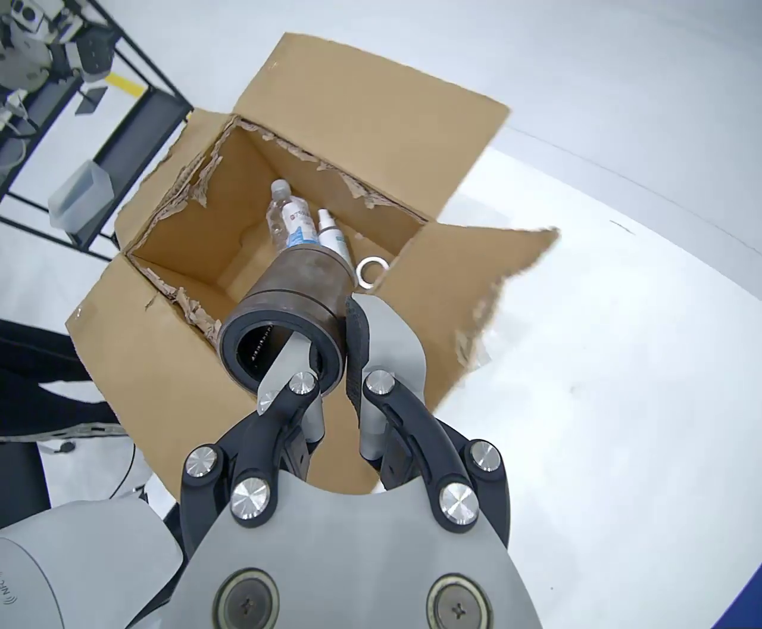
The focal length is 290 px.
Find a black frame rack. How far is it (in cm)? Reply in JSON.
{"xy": [129, 128], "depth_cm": 120.7}
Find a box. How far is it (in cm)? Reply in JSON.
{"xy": [368, 118], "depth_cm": 28.6}
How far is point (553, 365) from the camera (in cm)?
34.8
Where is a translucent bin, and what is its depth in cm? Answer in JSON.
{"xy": [81, 193], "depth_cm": 109.7}
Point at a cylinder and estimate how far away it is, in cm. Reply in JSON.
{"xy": [291, 298], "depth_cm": 10.6}
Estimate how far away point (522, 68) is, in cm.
120.2
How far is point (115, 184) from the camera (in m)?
1.146
